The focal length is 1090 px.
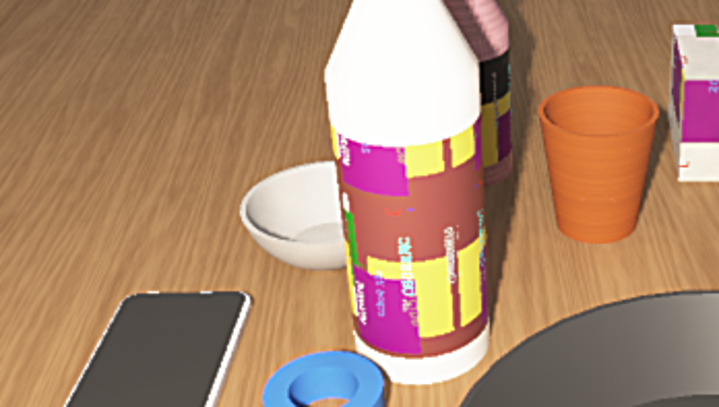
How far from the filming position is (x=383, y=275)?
0.51 metres

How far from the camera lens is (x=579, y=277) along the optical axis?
60.1 cm

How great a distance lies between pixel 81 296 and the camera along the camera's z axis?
63.6 centimetres

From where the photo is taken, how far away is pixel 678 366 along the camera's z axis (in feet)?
1.65

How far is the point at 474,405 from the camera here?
456 millimetres

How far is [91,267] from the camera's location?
2.169 ft

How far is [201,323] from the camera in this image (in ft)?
1.93

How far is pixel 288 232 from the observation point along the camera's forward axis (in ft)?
2.17
